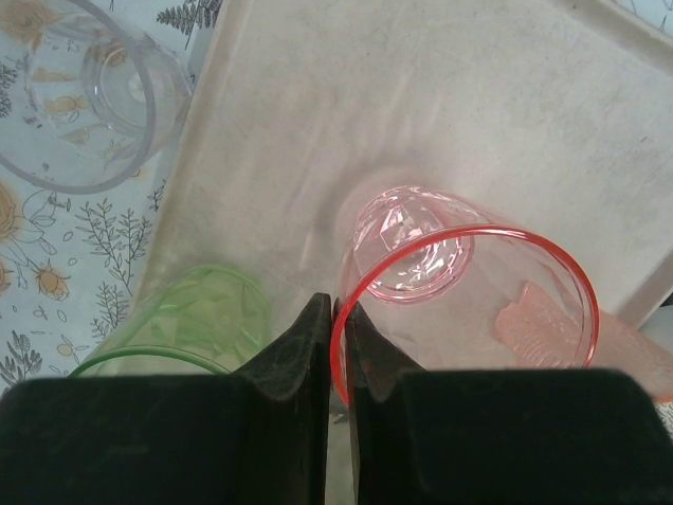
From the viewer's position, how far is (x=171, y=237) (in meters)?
0.223

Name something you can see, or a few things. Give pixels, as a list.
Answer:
- red-rimmed pink glass [422, 252]

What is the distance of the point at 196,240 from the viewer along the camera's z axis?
8.85 inches

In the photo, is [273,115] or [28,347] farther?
[28,347]

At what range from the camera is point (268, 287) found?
23.7cm

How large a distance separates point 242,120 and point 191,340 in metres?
0.107

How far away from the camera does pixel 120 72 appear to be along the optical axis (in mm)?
191

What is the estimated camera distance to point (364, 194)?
0.215m

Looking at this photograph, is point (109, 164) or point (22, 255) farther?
point (22, 255)

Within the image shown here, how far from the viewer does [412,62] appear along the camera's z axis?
189 millimetres

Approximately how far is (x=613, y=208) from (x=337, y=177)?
148 mm

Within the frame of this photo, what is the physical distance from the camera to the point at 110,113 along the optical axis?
19.9 centimetres

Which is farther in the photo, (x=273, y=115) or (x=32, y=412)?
(x=273, y=115)

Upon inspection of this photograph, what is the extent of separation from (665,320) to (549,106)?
0.476 ft

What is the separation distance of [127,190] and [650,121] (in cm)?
26.5

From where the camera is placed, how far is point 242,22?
0.595 ft

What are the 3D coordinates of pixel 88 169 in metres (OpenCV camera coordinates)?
(-0.127, -0.042, 0.210)

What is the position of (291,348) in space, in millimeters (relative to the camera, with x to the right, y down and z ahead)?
(-10, 22, 94)
